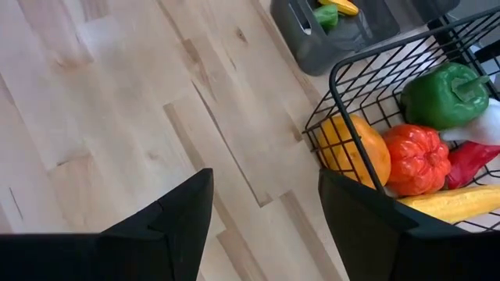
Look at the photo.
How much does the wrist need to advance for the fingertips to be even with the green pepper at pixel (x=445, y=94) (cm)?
18.0 cm

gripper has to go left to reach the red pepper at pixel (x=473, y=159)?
no

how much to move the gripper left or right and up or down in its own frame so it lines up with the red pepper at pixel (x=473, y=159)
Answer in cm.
right 26.5 cm, down 7.6 cm

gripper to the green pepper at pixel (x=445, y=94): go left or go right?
right

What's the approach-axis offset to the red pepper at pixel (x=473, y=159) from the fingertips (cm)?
18.4 cm

